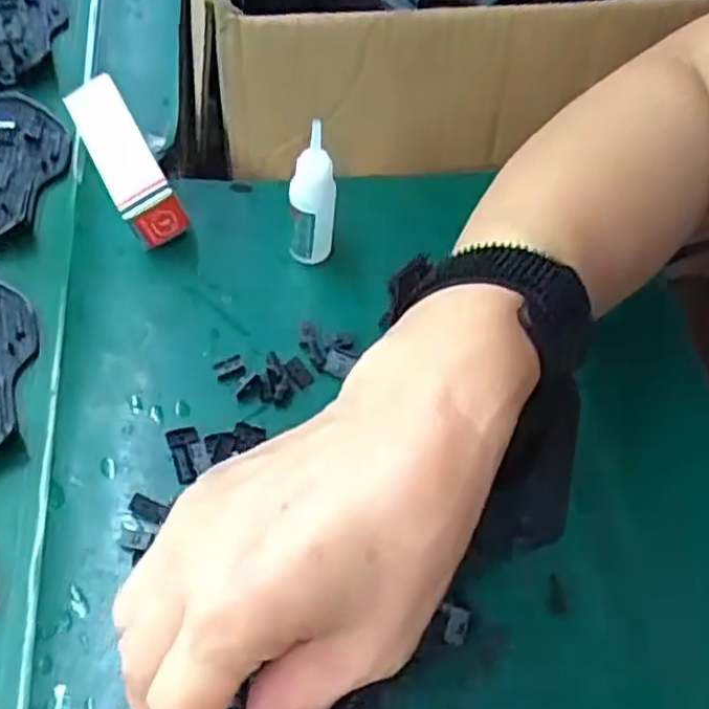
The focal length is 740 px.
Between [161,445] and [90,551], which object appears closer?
[90,551]

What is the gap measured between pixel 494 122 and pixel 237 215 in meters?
0.162

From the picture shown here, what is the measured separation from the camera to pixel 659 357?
308 millimetres

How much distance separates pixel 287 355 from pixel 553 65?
0.219 metres

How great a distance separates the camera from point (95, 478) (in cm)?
30.1

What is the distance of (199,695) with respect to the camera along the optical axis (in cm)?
17.9

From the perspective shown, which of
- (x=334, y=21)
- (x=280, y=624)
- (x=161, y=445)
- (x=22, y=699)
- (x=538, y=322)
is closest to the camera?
(x=280, y=624)

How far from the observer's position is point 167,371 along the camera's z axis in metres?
0.332

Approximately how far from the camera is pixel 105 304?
0.349 m

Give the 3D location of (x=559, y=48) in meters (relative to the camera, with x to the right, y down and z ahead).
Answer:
(0.105, -0.158, 0.408)

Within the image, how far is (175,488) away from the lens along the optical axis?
299 mm

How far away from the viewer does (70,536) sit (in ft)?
0.932

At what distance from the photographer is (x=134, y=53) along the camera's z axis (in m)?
0.470

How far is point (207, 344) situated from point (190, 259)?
5.4cm

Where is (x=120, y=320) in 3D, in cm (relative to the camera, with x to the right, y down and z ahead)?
(-11.2, -1.6, 34.4)

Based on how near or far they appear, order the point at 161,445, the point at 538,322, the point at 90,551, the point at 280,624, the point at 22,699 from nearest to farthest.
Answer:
the point at 280,624 < the point at 538,322 < the point at 22,699 < the point at 90,551 < the point at 161,445

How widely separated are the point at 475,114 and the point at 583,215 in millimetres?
161

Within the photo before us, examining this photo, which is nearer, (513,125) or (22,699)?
(22,699)

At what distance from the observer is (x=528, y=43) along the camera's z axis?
400mm

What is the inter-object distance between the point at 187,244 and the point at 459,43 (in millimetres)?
172

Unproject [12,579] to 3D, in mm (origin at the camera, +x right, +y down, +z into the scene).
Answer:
(-140, 92, 284)

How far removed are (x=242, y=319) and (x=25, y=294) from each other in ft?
0.359

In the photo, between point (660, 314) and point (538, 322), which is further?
point (660, 314)
